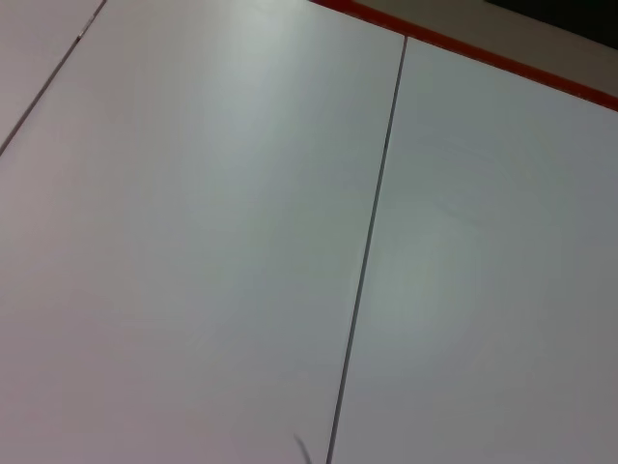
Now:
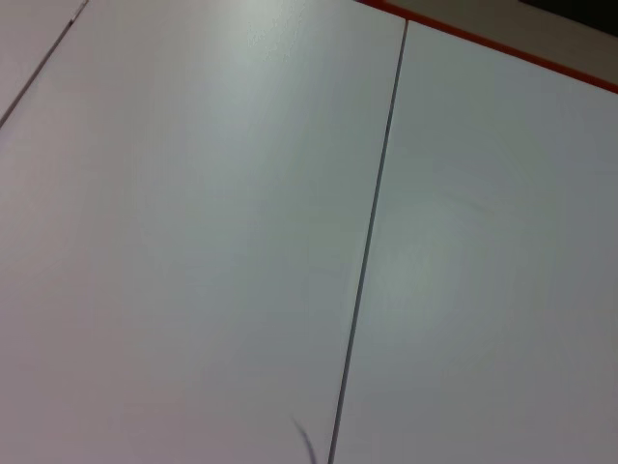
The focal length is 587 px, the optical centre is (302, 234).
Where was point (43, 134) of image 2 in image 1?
[53, 146]
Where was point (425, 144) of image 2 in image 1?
[423, 156]
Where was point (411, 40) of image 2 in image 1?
[410, 55]
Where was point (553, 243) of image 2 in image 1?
[548, 253]
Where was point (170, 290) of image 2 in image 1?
[174, 297]
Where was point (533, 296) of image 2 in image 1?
[527, 305]
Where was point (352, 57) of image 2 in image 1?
[353, 71]
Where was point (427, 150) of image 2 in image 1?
[425, 162]
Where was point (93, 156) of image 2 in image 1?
[100, 167]
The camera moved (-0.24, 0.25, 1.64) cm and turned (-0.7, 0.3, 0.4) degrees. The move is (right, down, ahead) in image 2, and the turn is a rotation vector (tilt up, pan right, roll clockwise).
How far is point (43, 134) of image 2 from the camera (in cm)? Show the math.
Match in image 1: (53, 146)
Lens distortion: small
With the camera's turn undone = (53, 146) rotated by (0.7, -0.3, -0.4) degrees = (48, 140)
Disparity in y = 140 − 134 = 6 px, too small to triangulate
Depth by eye ≈ 52.1 cm
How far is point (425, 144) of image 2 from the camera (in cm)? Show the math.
Match in image 1: (423, 156)
Lens distortion: small
With the camera's turn undone = (423, 156) rotated by (0.7, -0.3, -0.4) degrees = (419, 148)
Disparity in x = 419 − 425 = -6 px, too small to triangulate
Depth by eye ≈ 63.4 cm
